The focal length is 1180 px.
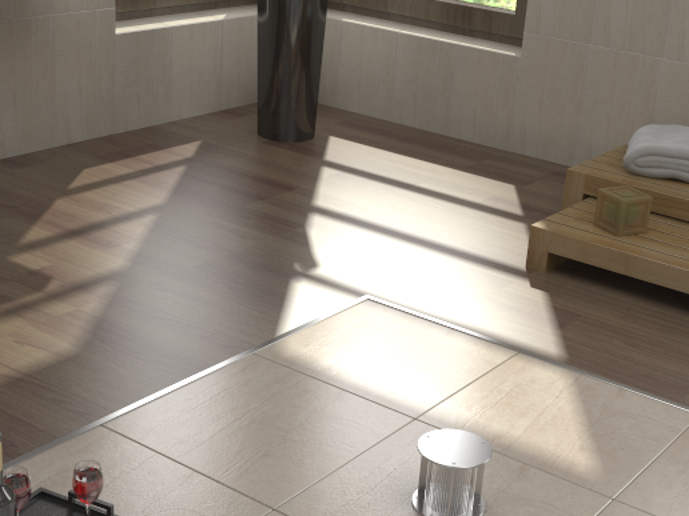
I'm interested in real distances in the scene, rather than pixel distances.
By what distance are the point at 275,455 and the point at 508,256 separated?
146 centimetres

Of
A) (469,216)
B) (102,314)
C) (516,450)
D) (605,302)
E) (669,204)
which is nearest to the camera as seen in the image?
(516,450)

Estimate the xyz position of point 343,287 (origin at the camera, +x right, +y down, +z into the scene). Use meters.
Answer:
(0.00, 0.09, 3.43)

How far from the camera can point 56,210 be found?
3881 millimetres

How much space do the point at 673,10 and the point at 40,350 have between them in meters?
2.68

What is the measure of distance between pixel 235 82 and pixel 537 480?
3158 mm

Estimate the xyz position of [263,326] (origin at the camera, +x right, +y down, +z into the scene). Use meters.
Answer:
(-0.21, 0.18, 3.14)

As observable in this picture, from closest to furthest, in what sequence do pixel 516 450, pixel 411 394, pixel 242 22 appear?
pixel 516 450 < pixel 411 394 < pixel 242 22

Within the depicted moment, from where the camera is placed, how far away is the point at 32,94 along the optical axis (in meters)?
4.38

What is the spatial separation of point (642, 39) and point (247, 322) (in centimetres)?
215

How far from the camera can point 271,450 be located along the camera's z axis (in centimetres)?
255

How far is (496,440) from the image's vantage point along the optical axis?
2.65 metres

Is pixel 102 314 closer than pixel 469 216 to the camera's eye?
Yes

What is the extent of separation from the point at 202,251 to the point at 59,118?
3.97 feet

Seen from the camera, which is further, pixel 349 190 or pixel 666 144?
pixel 349 190

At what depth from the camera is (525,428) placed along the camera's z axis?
2.71m

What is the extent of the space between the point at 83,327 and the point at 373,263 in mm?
953

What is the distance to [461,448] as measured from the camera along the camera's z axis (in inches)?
92.3

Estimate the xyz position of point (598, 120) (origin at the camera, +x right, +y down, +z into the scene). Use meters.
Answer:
(1.01, -0.54, 4.65)

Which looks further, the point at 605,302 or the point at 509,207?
the point at 509,207

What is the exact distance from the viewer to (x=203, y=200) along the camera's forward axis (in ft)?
13.4

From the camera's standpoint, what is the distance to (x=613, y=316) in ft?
11.0

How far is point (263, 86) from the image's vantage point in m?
4.78
